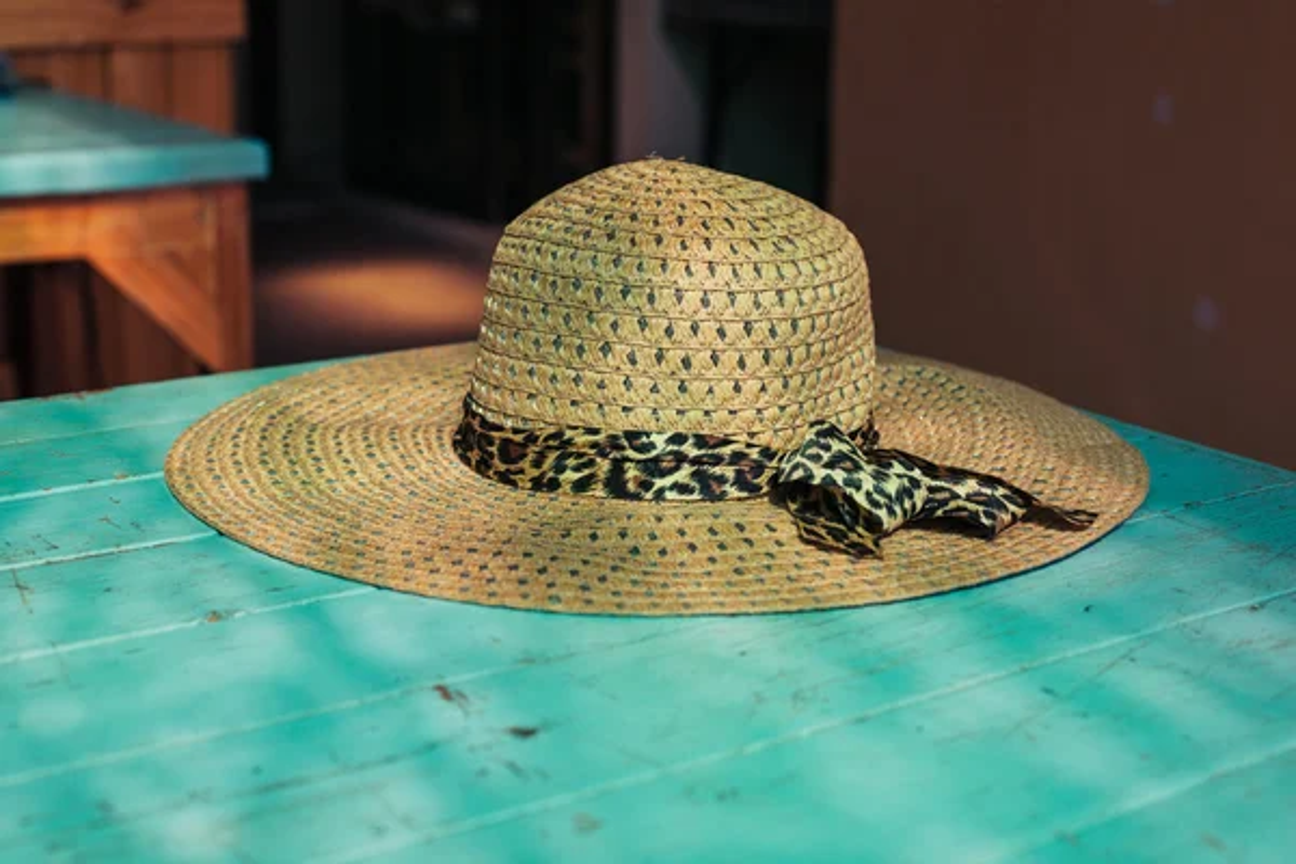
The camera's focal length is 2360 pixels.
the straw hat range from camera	1.016 m
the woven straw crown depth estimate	1.005 m
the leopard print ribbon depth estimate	1.022 m
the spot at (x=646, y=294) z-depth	1.006 m
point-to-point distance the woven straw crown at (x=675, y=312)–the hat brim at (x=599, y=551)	0.110 m
